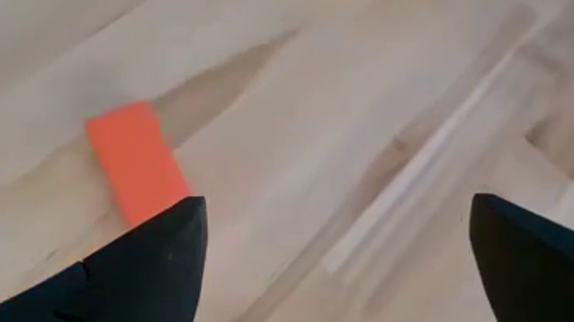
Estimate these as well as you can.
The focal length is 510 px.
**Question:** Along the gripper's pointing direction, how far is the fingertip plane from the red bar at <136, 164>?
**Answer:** 12 cm.

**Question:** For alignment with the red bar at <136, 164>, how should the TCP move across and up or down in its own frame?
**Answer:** Shift 8 cm left and 4 cm down.

